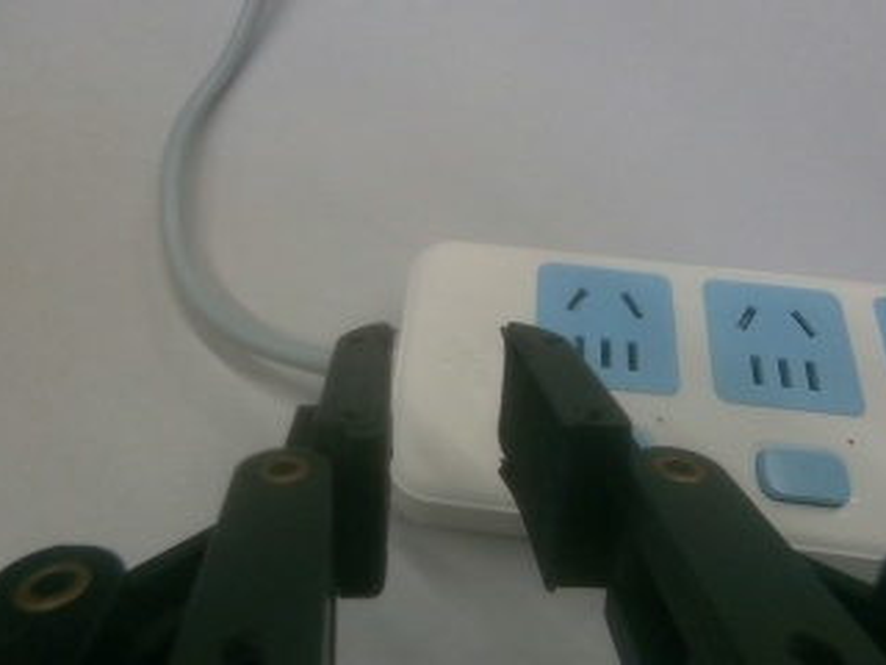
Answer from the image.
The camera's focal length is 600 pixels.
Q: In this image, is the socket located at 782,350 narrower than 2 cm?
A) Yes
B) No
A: B
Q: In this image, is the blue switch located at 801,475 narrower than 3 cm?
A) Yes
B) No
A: A
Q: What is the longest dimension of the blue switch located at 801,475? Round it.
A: 2 cm
